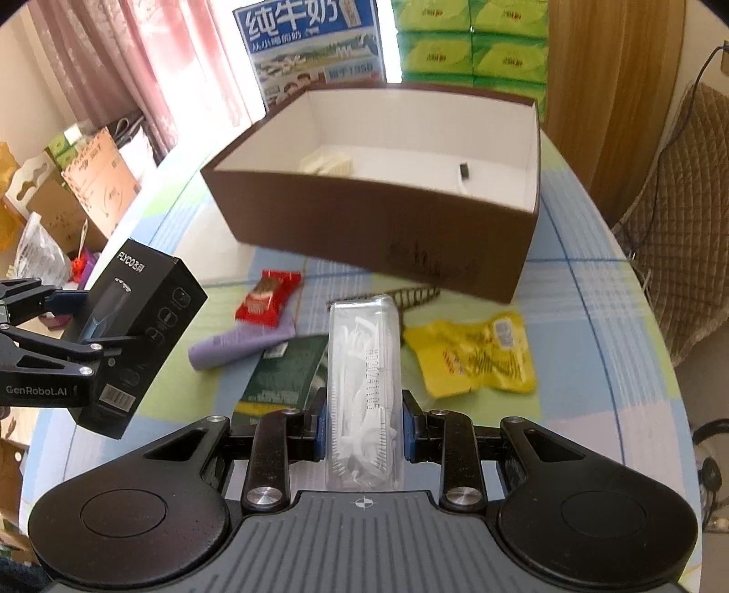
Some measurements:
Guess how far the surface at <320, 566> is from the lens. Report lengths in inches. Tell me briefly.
Roughly 1.6 inches from the viewpoint.

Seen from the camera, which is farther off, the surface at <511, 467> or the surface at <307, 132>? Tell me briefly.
The surface at <307, 132>.

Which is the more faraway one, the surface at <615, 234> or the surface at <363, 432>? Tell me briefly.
The surface at <615, 234> is the more distant one.

